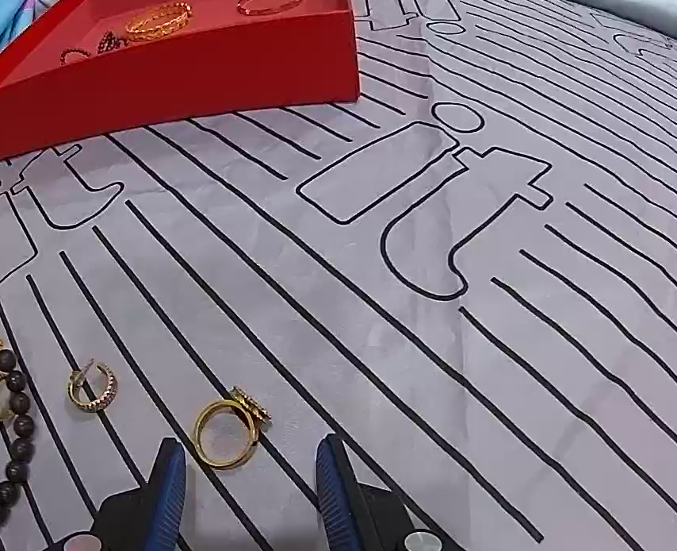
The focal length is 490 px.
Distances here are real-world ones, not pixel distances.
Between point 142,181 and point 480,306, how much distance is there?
15.8cm

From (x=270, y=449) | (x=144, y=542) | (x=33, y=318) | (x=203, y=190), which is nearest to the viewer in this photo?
(x=144, y=542)

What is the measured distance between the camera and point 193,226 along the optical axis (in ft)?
0.631

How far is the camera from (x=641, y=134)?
0.726ft

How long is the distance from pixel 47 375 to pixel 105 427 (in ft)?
0.117

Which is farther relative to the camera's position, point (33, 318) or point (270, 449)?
point (33, 318)

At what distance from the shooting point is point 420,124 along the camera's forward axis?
0.226 meters

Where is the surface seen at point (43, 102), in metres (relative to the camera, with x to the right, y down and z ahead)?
(-0.156, -0.101, 0.224)

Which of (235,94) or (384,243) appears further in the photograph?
(235,94)

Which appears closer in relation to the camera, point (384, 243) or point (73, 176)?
point (384, 243)

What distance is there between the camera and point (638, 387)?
137 millimetres

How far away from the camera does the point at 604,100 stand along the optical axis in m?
0.242

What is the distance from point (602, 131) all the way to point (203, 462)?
23.8cm

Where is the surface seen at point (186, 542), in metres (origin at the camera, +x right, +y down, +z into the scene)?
(-0.040, 0.073, 0.116)

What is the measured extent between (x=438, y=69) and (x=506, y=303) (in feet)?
0.526

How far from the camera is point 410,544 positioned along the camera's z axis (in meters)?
0.075

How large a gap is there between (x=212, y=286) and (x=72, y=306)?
0.058m

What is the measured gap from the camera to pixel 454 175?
0.662 feet

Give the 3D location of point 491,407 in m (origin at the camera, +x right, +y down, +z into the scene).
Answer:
(0.046, 0.037, 0.137)

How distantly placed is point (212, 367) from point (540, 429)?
0.105 m

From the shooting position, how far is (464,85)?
24.9 centimetres

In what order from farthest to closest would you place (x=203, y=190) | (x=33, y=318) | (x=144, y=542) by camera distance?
(x=203, y=190) > (x=33, y=318) > (x=144, y=542)

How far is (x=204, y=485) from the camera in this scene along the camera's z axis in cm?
12.7
